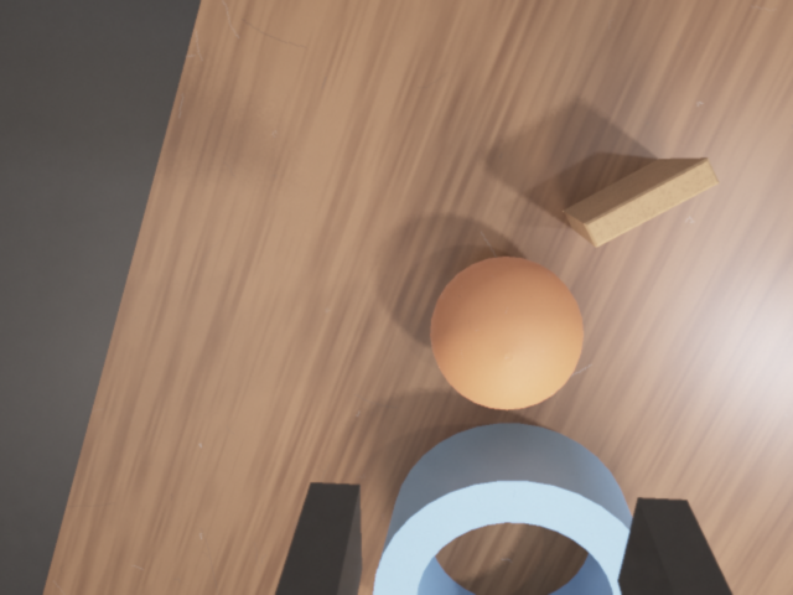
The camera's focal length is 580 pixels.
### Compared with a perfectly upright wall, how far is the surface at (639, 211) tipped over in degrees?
90

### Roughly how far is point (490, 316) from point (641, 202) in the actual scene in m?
0.06

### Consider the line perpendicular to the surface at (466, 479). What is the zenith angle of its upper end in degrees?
90

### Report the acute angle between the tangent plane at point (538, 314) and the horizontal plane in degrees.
36

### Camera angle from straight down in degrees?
16

